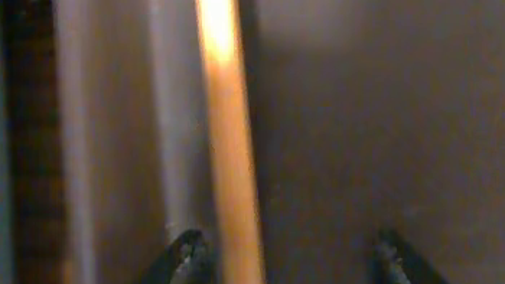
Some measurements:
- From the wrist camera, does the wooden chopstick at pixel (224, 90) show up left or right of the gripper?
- Left, that's it.
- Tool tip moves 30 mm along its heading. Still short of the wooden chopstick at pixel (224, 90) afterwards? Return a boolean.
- False
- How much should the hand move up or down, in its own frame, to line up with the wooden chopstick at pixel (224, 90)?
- It's 30 mm up in the gripper's frame.
